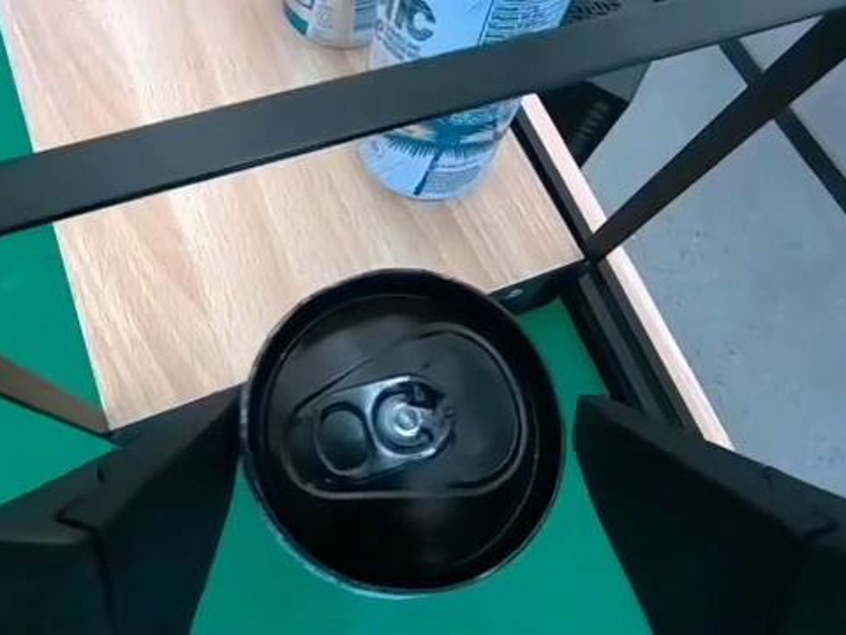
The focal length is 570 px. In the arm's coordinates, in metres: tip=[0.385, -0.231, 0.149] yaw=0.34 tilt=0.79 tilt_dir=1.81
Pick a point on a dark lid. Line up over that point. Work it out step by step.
Dark lid: pixel (400, 429)
Spot straight below the gripper: (412, 418)
Gap right in the picture ≈ -0.004 m
Gap up in the picture ≈ -0.004 m
Picture right, in the arm's axes = (cos(yaw), sin(yaw)) = (cos(0.34), sin(0.34)) = (0.943, 0.333)
Picture up, in the arm's axes = (-sin(yaw), cos(yaw)) = (-0.333, 0.943)
Move = gap right × picture right + gap up × picture up = -0.004 × (0.943, 0.333) + (-0.004) × (-0.333, 0.943) = (-0.002, -0.005) m
Target = tip + move = (0.385, -0.231) + (-0.002, -0.005) = (0.383, -0.236) m
Distance to move = √((-0.002)² + (-0.005)²) = 0.005 m
Already lined up (within 0.02 m)? 0.005 < 0.02, so yes
